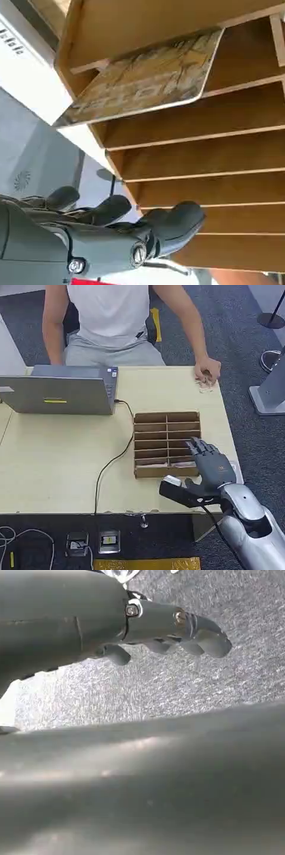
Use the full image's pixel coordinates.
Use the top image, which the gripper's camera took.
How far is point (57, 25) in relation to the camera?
232mm

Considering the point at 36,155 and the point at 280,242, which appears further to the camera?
the point at 36,155

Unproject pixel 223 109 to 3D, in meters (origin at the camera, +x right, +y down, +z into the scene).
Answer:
(0.041, -0.017, 0.175)

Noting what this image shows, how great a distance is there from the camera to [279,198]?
19.2cm

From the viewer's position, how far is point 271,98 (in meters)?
0.17

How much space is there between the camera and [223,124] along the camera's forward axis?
0.557ft

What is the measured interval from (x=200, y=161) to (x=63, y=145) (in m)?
1.32

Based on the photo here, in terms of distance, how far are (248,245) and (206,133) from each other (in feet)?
0.37

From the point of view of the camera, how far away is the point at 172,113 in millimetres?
186

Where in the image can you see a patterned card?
(146,79)

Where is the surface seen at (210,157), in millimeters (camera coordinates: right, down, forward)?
(38, 8, 192)

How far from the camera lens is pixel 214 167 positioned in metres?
0.19

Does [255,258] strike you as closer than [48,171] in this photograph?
Yes

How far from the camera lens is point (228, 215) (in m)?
0.23

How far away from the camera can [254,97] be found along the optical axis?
171 mm

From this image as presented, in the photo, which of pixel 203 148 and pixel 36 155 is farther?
pixel 36 155

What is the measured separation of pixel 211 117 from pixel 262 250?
0.384 ft

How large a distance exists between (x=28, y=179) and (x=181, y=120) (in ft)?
4.15
